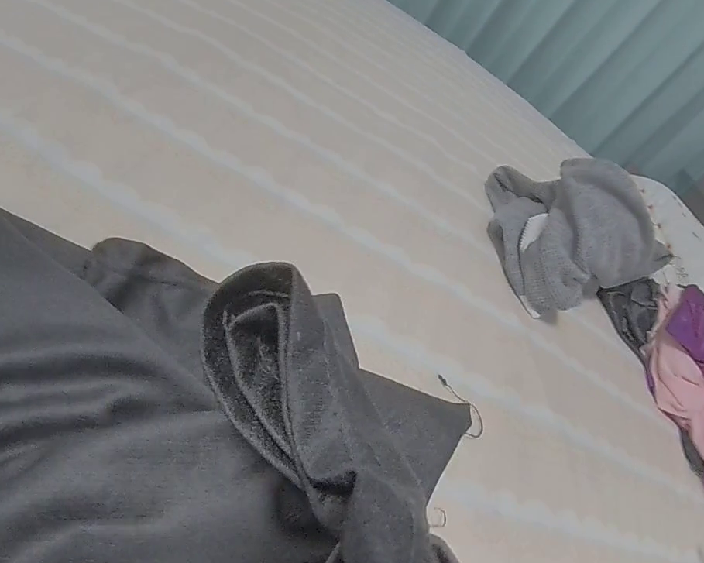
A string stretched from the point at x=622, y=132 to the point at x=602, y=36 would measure 14 inches.
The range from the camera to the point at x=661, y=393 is 14 inches.
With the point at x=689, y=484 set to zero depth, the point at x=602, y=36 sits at 31 inches.
